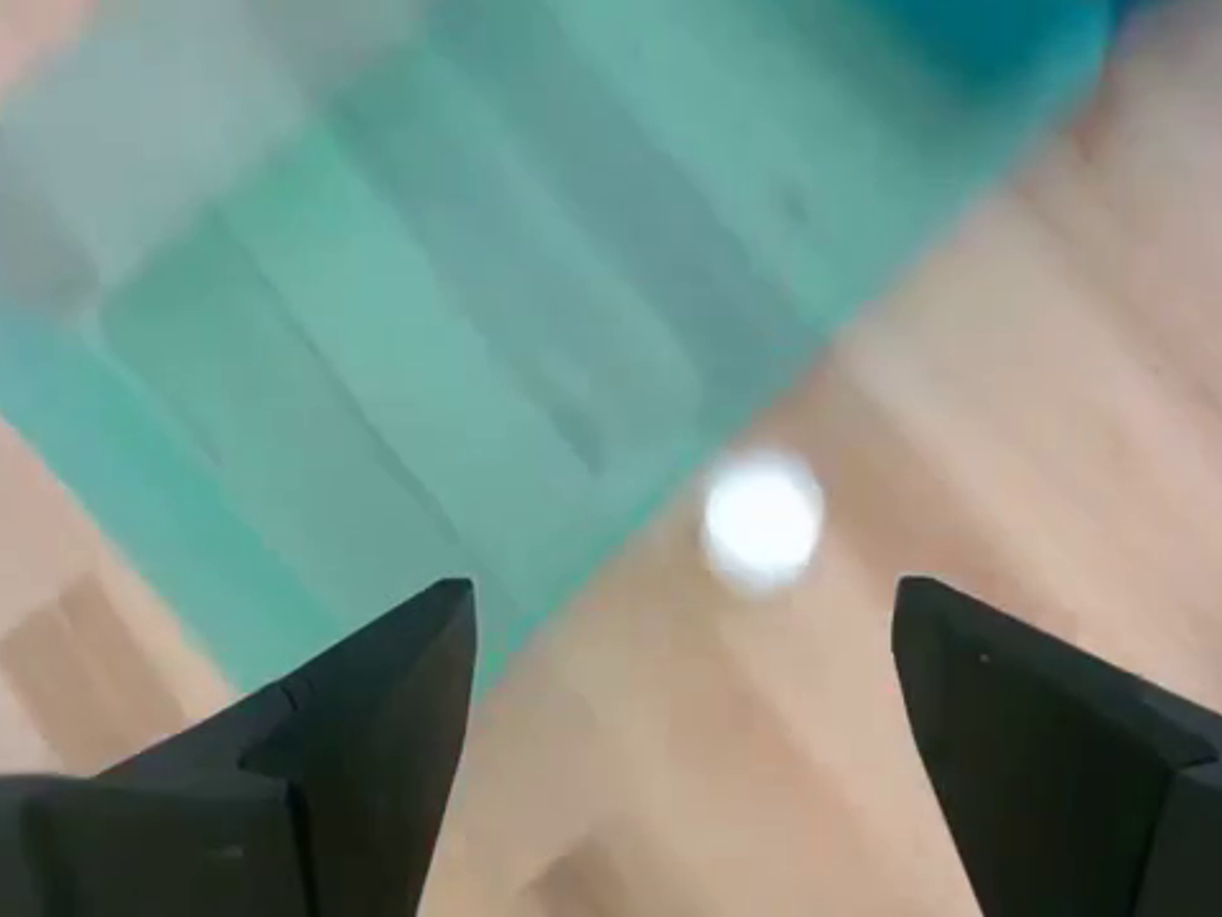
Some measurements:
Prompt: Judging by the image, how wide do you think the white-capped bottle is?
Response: 38 mm.

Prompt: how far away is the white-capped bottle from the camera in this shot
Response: 257 mm.

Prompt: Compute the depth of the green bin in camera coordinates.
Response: 272 mm.

